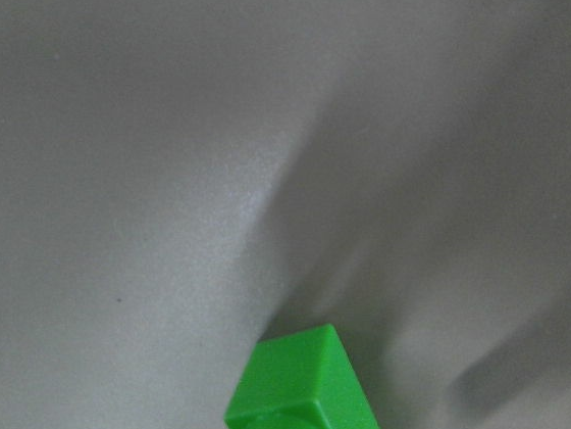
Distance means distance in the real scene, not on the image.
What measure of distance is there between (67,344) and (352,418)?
0.400 ft

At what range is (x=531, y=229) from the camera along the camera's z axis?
139 mm

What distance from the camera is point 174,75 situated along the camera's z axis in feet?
0.47

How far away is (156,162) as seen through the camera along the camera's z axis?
0.510 ft

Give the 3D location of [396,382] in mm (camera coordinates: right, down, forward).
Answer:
(39, 60, 167)

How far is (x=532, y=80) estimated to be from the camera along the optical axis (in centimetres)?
12.5

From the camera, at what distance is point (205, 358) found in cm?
18.1

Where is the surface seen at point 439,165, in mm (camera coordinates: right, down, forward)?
(45, -14, 138)

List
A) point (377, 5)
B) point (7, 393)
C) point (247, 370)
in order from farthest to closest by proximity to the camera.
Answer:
1. point (7, 393)
2. point (247, 370)
3. point (377, 5)

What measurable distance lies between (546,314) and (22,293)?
192 millimetres

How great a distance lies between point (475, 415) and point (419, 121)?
10.5 centimetres

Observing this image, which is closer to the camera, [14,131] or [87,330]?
[14,131]

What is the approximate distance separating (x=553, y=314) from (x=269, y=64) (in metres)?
0.11

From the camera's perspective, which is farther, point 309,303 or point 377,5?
point 309,303

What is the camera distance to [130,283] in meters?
0.18

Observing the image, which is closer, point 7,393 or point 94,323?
point 94,323

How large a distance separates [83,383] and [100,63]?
135 mm

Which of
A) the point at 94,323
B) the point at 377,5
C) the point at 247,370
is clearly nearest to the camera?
the point at 377,5

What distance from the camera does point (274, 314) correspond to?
16.7 cm

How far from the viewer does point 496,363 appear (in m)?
0.16

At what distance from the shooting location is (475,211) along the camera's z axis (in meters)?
0.14

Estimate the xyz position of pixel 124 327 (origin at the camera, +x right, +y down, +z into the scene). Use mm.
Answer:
(-63, 44, 184)

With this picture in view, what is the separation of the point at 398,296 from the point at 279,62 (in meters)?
0.08
